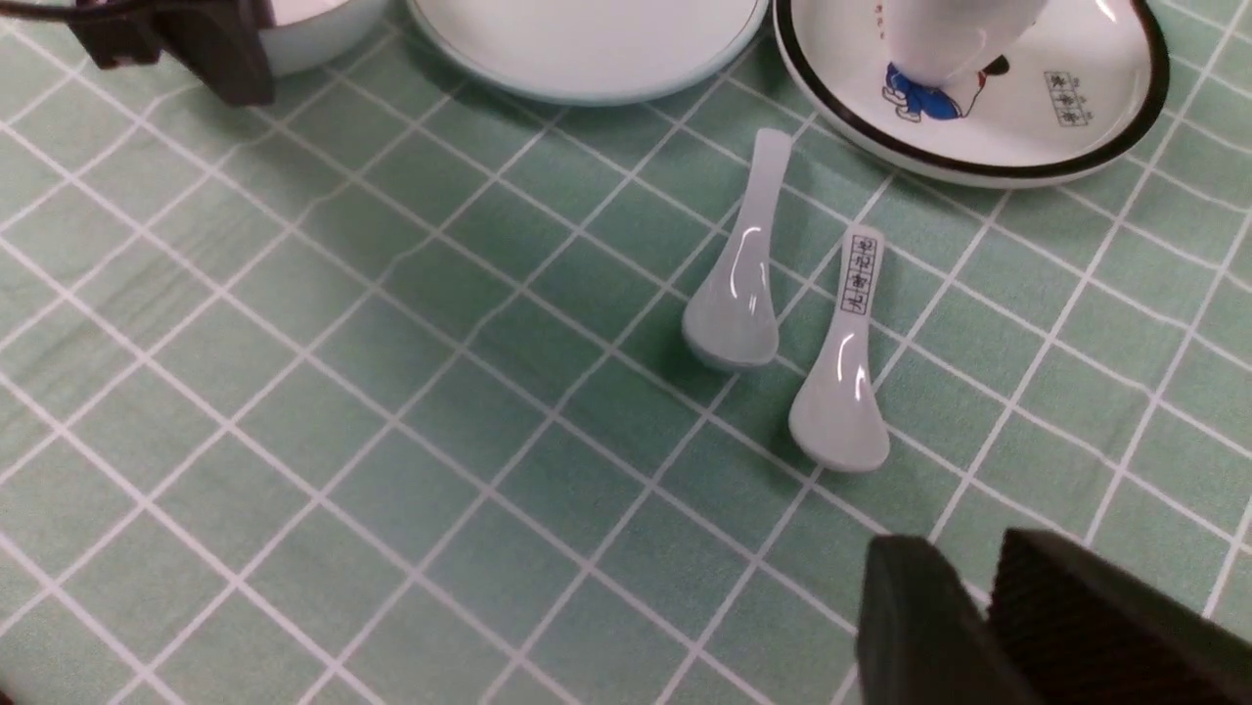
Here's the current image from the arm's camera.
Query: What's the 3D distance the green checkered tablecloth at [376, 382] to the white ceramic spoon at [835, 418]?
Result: about 183 mm
